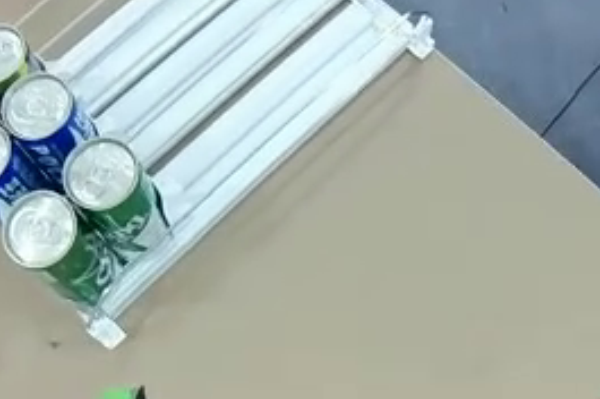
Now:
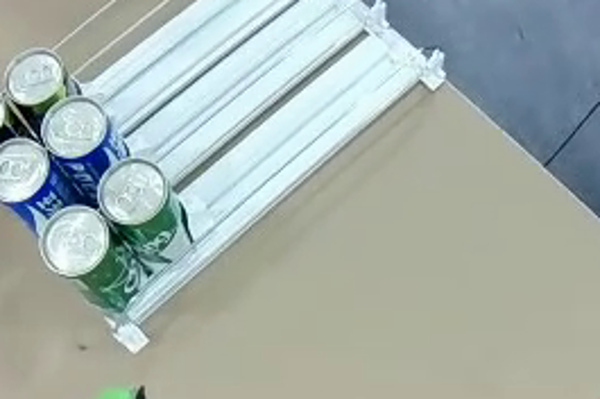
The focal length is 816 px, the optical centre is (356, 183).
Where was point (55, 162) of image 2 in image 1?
[17, 144]
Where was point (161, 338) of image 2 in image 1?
[139, 332]
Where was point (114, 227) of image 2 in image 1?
[82, 213]
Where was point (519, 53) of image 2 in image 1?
[503, 27]
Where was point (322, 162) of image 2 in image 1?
[305, 138]
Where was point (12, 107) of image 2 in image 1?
out of view
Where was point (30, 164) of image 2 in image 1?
out of view
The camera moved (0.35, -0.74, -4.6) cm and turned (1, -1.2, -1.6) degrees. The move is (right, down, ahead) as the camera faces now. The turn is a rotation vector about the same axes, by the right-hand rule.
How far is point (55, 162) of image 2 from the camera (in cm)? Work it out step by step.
In image 1: (17, 144)
Lens distortion: too large to triangulate
Depth by eye ~ 59.1 cm
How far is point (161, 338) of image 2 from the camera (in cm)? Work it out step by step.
In image 1: (139, 332)
Lens distortion: too large to triangulate
Depth by eye ~ 67.3 cm
